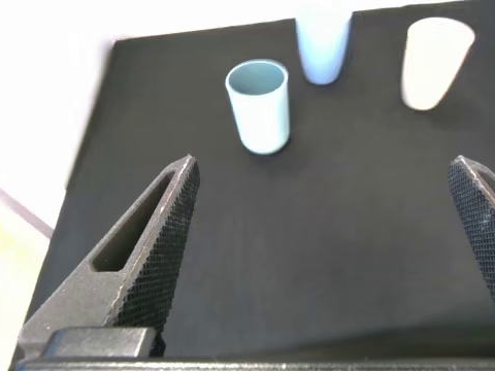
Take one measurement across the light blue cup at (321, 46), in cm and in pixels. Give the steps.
Real size ≈ 6.6 cm
Edge pixels: (299, 46), (345, 46)
Size in pixels = 345 - 299 = 46 px
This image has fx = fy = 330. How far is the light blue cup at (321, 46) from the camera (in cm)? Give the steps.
Depth = focal length * real size / size in pixels = 330 * 6.6 / 46 = 47.3 cm
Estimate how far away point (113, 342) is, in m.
0.064
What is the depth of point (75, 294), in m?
0.075
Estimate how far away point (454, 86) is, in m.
0.506
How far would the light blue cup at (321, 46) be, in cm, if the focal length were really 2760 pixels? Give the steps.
Depth = focal length * real size / size in pixels = 2760 * 6.6 / 46 = 396.0 cm
